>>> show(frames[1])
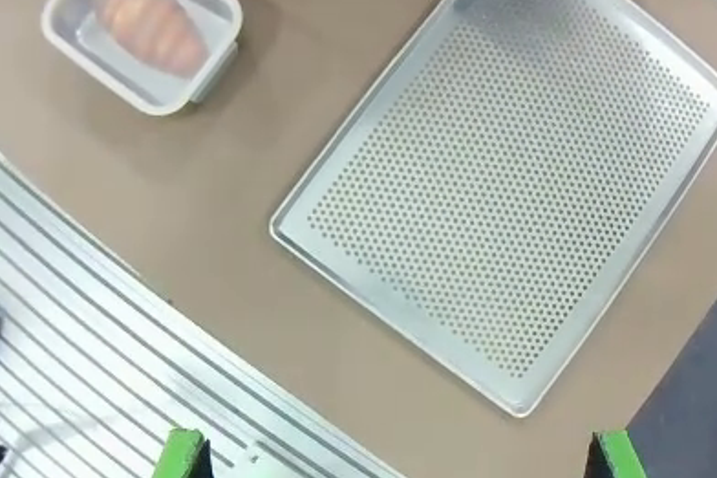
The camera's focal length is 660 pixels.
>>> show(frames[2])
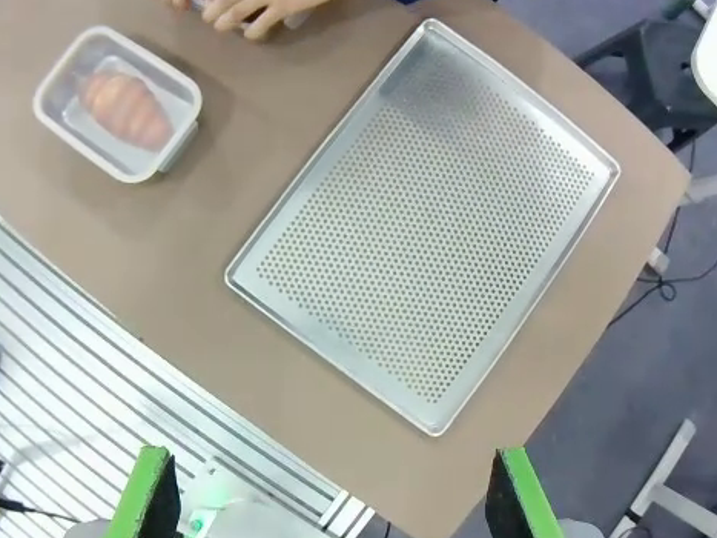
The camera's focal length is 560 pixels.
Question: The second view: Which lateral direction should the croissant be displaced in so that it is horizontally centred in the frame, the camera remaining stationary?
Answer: right

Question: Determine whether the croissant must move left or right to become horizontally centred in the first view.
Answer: right

